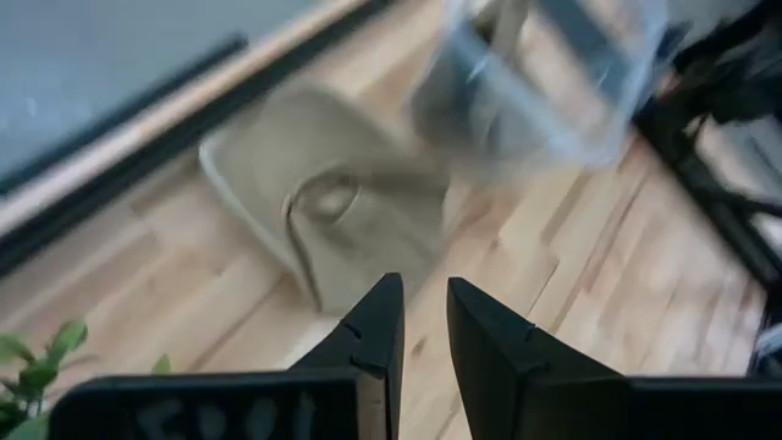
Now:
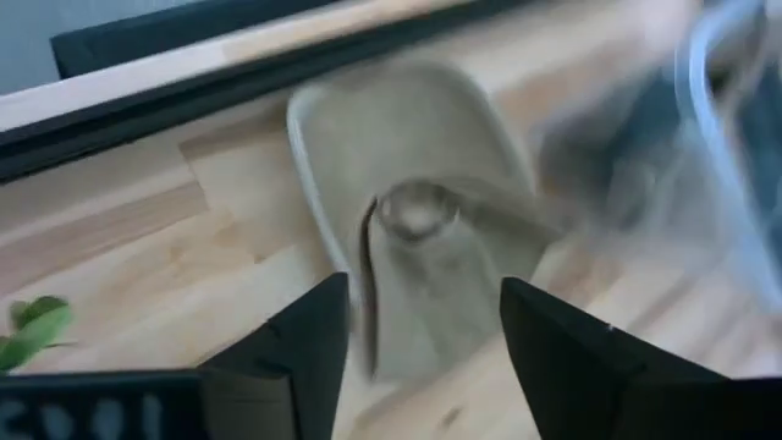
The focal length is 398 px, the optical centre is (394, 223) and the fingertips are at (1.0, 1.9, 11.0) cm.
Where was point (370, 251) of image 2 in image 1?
[297, 237]
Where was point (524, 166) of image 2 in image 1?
[397, 137]
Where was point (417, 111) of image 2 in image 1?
[302, 126]
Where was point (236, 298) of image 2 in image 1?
[211, 306]
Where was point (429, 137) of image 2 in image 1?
[318, 141]
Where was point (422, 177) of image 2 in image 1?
[323, 171]
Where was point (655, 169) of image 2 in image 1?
[482, 104]
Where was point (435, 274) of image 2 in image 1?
[360, 239]
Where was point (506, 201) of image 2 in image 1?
[391, 166]
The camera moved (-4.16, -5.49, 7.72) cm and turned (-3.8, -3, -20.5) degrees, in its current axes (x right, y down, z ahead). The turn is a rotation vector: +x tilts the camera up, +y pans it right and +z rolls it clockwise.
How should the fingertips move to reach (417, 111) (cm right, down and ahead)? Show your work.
Match in image 1: (302, 126)
Lens distortion: small
Corrected for the turn = (302, 126) rotated by (3.8, 3, 20.5) degrees = (366, 76)
Parallax in x = 366 - 417 = -51 px
Pixels from centre = 366 - 394 = -28 px
Depth = (focal length * move right - pixels from centre * move ahead) / parallax = (398 * (-4.16) - (-28) * 7.72) / (-51) = (-1655.68 - (-216.16)) / (-51) = -1439.52 / (-51) = 28.2 cm
Right of the camera = (x - centre x) * depth / focal length = (417 - 394) * 28.2 / 398 = 1.6 cm
Down from the camera = (y - centre y) * depth / focal length = (111 - 223) * 28.2 / 398 = -7.9 cm
From the fingertips = (right, down, depth) - fingertips = (1.6, -7.9, 28.2) - (1.0, 1.9, 11.0) = (0.6, -9.8, 17.2) cm
Between the fingers? no
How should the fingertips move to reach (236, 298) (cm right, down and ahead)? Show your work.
Match in image 1: (211, 306)
Lens distortion: small
Corrected for the turn = (211, 306) rotated by (3.8, 3, 20.5) degrees = (224, 214)
Parallax in y = 214 - 298 = -84 px
Pixels from centre = 214 - 223 = -9 px
Depth = (focal length * move down - pixels from centre * move ahead) / parallax = (398 * (-5.49) - (-9) * 7.72) / (-84) = (-2185.02 - (-69.48)) / (-84) = -2115.54 / (-84) = 25.2 cm
Right of the camera = (x - centre x) * depth / focal length = (236 - 394) * 25.2 / 398 = -10.0 cm
Down from the camera = (y - centre y) * depth / focal length = (298 - 223) * 25.2 / 398 = 4.7 cm
From the fingertips = (right, down, depth) - fingertips = (-10.0, 4.7, 25.2) - (1.0, 1.9, 11.0) = (-11.0, 2.8, 14.2) cm
Between the fingers? no
